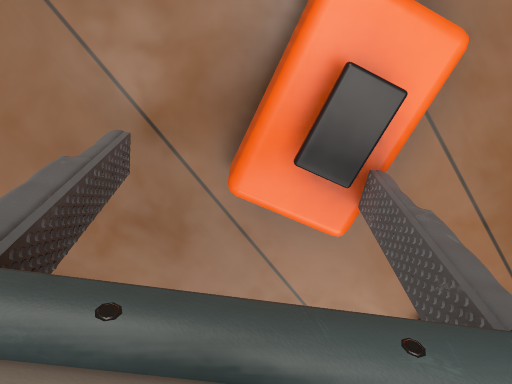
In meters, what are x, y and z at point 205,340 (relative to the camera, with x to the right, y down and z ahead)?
(-0.009, 0.026, 0.067)

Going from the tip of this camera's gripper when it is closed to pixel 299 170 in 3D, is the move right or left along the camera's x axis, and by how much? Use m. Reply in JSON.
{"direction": "right", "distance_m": 0.027}

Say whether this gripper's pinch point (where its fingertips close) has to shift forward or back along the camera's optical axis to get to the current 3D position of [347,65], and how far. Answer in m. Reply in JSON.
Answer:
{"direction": "back", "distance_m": 0.037}

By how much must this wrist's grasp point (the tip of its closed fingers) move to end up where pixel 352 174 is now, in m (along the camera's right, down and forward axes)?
(0.052, 0.002, -0.016)

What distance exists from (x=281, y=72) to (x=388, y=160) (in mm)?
76

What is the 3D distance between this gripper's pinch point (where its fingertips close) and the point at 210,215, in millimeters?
63

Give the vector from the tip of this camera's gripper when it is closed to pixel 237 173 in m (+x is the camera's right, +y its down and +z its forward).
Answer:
(-0.007, 0.001, 0.003)

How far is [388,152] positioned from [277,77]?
72mm

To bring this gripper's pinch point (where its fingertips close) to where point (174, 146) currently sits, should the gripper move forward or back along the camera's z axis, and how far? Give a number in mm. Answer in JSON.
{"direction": "forward", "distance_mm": 29}

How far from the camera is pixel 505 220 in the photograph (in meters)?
0.263

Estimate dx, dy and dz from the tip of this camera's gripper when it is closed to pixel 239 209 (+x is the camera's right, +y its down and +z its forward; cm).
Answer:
(-0.8, 2.3, 4.8)

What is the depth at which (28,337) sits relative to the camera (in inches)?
2.43

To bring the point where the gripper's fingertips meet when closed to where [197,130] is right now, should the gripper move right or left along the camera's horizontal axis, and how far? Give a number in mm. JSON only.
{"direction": "left", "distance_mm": 33}

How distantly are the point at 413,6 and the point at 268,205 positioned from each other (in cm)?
12.3

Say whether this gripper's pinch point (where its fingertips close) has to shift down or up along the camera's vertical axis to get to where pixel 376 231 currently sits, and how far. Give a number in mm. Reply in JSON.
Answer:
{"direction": "down", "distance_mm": 31}

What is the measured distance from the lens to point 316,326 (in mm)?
75

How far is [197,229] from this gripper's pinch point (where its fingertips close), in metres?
0.076

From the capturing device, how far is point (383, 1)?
0.175m

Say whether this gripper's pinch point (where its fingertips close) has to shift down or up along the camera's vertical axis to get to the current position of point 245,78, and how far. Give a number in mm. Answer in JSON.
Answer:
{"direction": "up", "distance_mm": 55}

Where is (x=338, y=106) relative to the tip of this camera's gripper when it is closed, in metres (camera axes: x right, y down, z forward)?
(0.042, -0.029, -0.030)
